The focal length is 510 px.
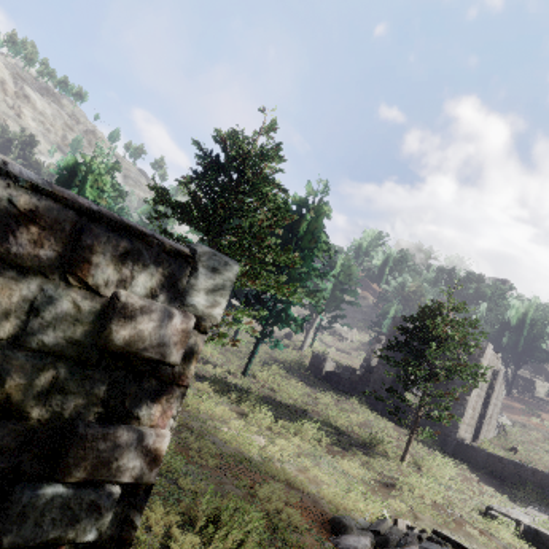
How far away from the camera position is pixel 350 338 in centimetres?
7103

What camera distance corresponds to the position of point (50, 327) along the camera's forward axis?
2.90 metres

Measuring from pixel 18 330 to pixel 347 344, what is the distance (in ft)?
211

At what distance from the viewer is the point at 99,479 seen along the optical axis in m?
3.18

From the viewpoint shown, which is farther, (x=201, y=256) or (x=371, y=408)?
(x=371, y=408)

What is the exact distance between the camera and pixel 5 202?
8.69 ft

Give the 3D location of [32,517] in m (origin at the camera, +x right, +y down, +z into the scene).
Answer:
(-1.43, 1.45, 2.88)

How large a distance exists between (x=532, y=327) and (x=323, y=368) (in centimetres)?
4229

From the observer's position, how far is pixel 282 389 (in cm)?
2667

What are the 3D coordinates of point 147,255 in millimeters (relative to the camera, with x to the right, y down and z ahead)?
(-832, -113, 3296)

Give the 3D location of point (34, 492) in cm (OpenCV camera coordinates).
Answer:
(-142, 129, 288)

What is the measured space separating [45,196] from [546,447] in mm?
44630

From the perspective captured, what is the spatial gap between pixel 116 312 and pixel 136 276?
0.28m

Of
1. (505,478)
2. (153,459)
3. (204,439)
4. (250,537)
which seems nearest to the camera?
(153,459)

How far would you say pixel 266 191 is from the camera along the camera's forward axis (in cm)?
1933

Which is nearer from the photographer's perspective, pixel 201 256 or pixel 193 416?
pixel 201 256

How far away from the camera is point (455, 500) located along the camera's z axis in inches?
739

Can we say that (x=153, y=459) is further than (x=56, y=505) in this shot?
Yes

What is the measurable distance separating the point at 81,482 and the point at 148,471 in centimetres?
49

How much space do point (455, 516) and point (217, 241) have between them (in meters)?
12.3

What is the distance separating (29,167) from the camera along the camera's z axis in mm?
77949

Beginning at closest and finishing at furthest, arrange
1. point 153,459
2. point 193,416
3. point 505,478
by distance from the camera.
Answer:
point 153,459 → point 193,416 → point 505,478

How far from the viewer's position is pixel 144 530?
855 centimetres
